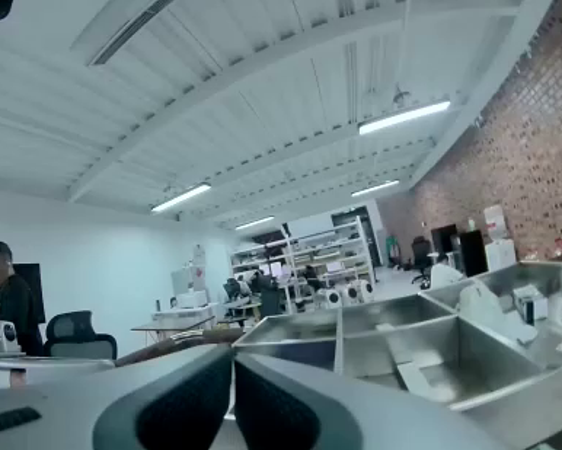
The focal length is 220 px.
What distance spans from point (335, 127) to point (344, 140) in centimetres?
21.7

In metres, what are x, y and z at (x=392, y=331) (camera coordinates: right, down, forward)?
(0.194, 0.173, 0.339)

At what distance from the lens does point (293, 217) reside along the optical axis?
4.91 m

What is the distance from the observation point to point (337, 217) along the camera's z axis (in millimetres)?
4927

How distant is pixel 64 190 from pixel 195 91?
2608 millimetres

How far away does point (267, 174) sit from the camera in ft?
12.75

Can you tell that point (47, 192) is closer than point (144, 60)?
No

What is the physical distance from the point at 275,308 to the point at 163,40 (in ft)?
8.32

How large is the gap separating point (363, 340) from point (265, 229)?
4.43 meters

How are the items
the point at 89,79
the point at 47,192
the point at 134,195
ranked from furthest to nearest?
the point at 134,195, the point at 47,192, the point at 89,79

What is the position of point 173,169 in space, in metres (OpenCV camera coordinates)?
(-1.532, -0.839, 2.881)

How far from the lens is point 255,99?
2.10m

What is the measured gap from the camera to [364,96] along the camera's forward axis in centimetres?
242.7

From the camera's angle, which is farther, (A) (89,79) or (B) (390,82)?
(B) (390,82)

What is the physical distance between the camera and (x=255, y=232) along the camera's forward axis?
4.76 meters

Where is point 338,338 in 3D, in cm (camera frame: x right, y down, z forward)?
(10.8, 19.7, 36.3)

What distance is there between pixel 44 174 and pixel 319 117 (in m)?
3.68

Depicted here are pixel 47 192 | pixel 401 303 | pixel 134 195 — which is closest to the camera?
pixel 401 303

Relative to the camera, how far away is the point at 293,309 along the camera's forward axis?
4743 mm

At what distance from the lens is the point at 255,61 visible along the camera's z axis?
1.55 metres

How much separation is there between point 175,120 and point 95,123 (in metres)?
0.85

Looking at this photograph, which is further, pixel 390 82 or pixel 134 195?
pixel 134 195

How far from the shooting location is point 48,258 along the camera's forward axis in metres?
1.82
